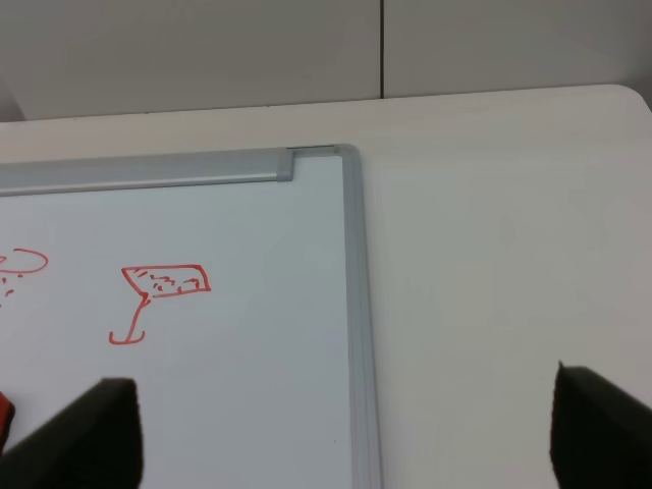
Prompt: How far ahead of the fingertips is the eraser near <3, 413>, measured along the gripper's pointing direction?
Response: 0.254 m

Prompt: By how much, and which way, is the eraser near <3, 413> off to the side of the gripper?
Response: 0.214 m left

